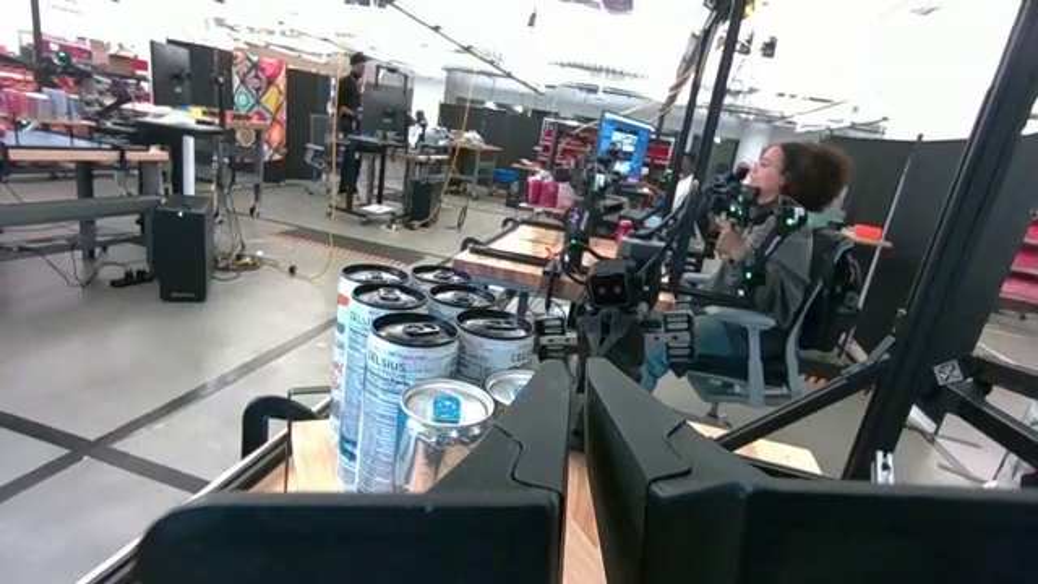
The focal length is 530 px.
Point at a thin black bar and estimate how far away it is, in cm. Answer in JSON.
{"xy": [1007, 106], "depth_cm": 56.3}
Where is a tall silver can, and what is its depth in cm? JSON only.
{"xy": [456, 299], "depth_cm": 39.4}
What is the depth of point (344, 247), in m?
5.098
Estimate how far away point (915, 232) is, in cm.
365.7
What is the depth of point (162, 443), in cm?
200.8
